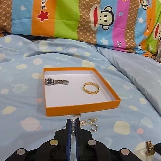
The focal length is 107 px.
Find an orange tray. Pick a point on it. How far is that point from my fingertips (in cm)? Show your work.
Where the fingertips would meet: pixel (72, 121), depth ≈ 13.1 cm
Orange tray: pixel (81, 108), depth ≈ 25.9 cm
Ahead = object depth − fingertip depth = 25.9 − 13.1 = 12.8 cm
Right of the fingertips ≈ 2.1 cm
Down from the fingertips ≈ 0.2 cm
Distance = √(ahead² + right² + down²) = √(12.8² + 2.1² + 0.2²) = 13.0 cm
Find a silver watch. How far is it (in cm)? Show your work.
Position in the image: (56, 81)
Opposite edges: (44, 81), (68, 81)
Span in the image = 68 − 44 = 24 px
True span ≈ 8.0 cm
Distance from the camera = focal length × true span / span in the image = 107 × 8.0 / 24 = 35.7 cm
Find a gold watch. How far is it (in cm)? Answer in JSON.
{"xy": [149, 147], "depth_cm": 19.5}
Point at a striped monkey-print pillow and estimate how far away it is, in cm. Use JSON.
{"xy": [73, 11], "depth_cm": 48.8}
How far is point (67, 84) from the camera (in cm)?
36.4
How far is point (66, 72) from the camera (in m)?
0.41
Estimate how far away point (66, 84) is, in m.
0.36
